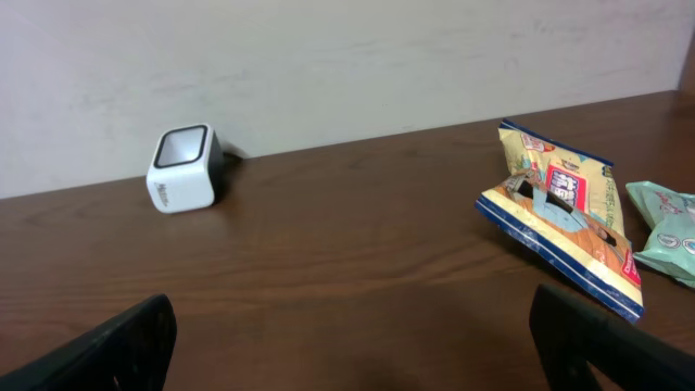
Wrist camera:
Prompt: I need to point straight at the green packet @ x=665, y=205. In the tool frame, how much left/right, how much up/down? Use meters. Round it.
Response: right by 0.28, down by 0.06

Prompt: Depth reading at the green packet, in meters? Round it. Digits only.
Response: 0.30

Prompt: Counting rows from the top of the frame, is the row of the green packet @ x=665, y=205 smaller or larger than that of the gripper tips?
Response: smaller

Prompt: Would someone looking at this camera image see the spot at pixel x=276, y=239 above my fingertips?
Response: yes

